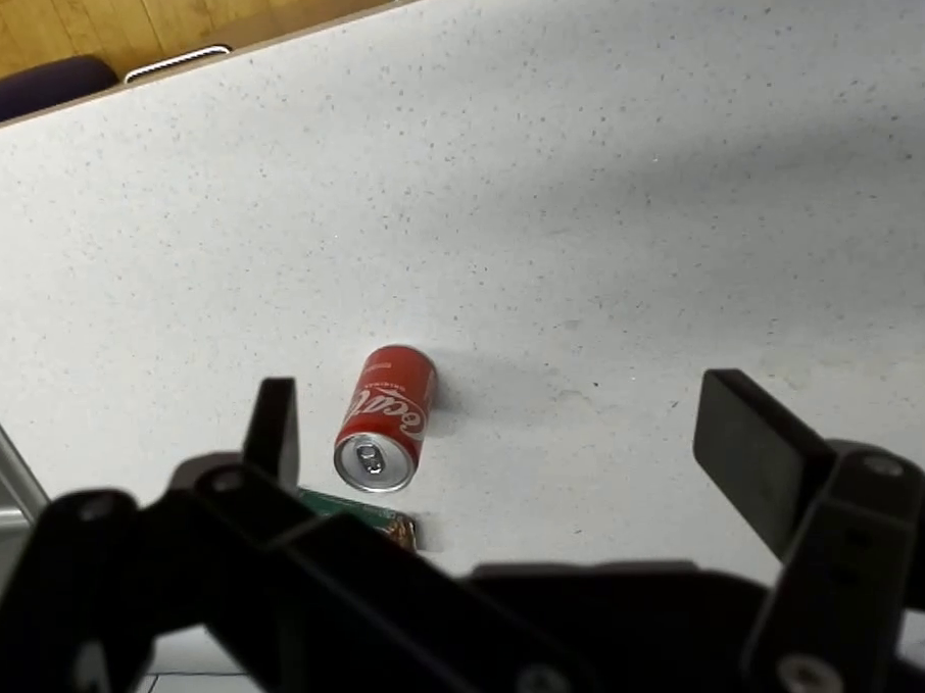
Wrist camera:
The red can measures 5.4 cm across.
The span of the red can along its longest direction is 11.0 cm.
